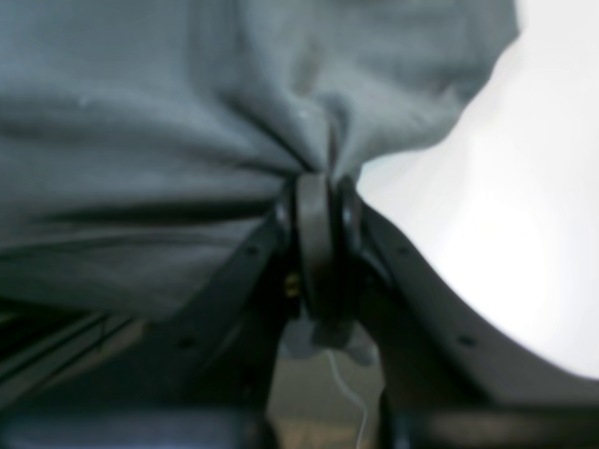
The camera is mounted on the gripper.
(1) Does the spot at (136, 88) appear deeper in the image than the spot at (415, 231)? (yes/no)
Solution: No.
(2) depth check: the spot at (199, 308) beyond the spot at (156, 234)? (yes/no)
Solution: No.
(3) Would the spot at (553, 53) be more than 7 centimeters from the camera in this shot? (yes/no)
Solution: Yes.
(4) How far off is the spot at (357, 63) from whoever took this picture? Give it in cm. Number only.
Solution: 13.8
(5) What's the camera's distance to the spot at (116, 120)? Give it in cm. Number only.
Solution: 13.0
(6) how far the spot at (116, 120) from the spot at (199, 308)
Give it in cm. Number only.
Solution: 9.5
